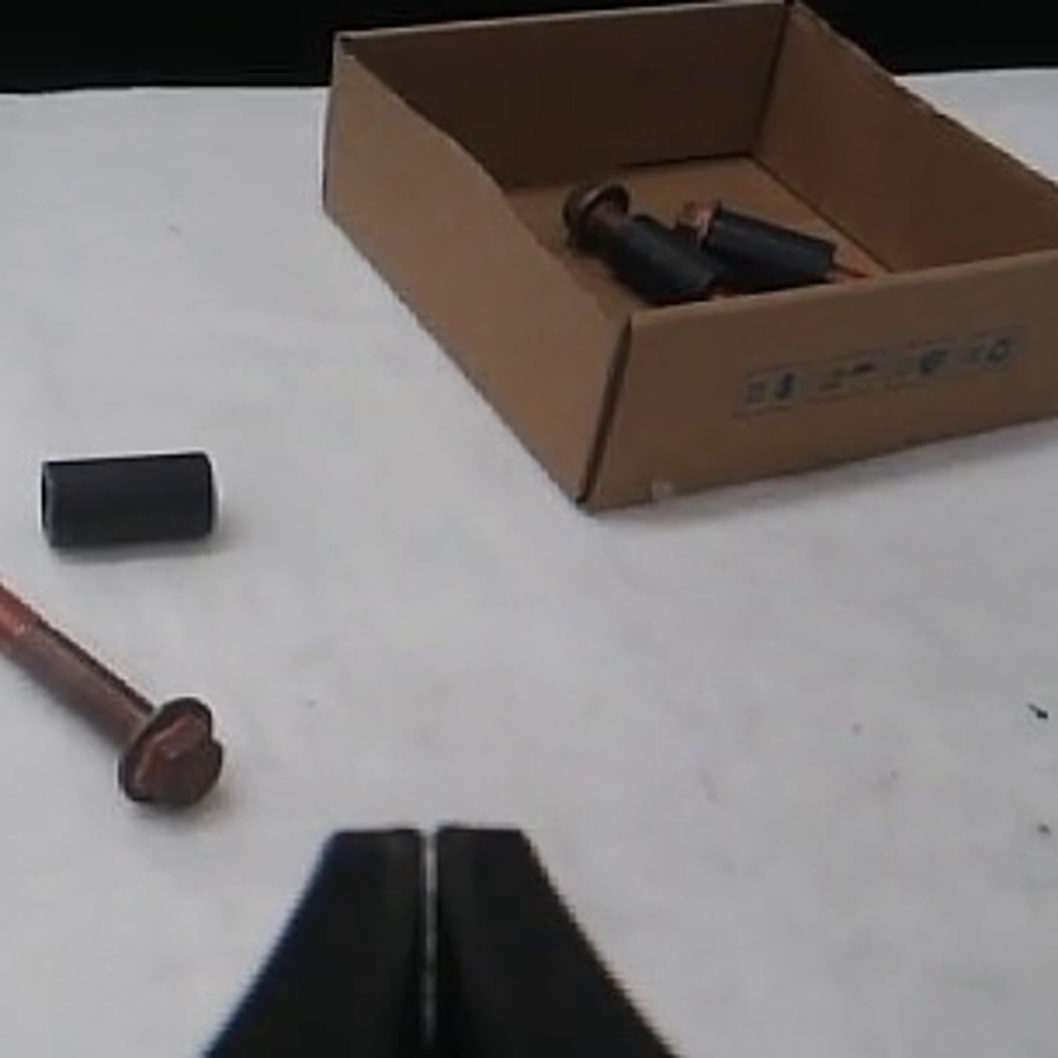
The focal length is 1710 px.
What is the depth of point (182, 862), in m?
0.286
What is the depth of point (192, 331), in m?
0.415
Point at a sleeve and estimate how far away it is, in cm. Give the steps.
Pixel: (126, 497)
Edges: (41, 508), (215, 498)
Size in the image = √((215 - 41)² + (508 - 498)²) = 174 px
True size ≈ 3.4 cm
Depth = focal length × true size / size in the image = 1710 × 3.4 / 174 = 33.4 cm
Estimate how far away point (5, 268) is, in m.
0.426
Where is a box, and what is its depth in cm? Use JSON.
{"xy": [879, 369], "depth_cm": 39.3}
